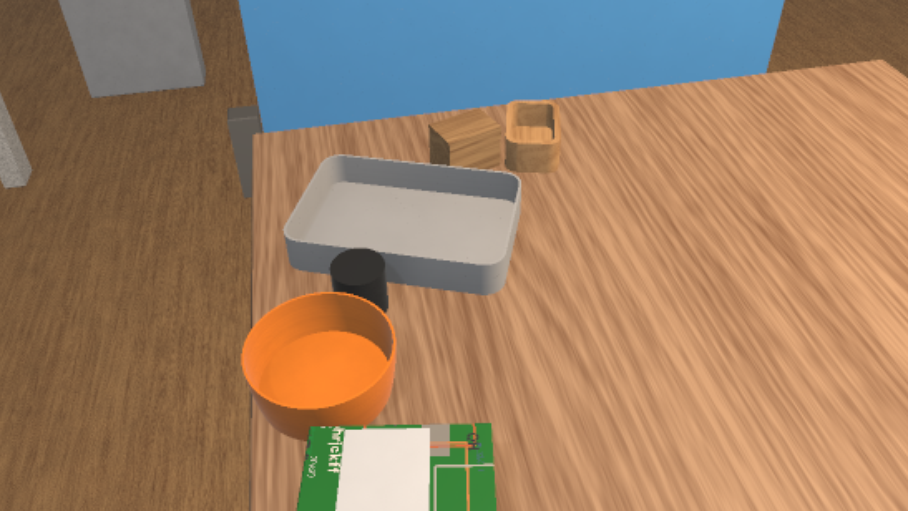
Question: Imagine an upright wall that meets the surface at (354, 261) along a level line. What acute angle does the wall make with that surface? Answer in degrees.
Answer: 90

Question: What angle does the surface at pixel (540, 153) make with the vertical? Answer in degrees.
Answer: 1

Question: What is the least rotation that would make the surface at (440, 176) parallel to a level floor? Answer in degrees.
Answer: 90

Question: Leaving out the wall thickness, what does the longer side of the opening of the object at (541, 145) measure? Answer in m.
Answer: 0.08

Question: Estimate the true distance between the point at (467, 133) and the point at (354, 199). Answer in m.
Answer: 0.15

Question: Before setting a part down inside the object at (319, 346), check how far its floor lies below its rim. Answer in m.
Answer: 0.04

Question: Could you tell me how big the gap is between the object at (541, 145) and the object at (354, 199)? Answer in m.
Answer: 0.06

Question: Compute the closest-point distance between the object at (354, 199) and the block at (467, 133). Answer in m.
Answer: 0.02

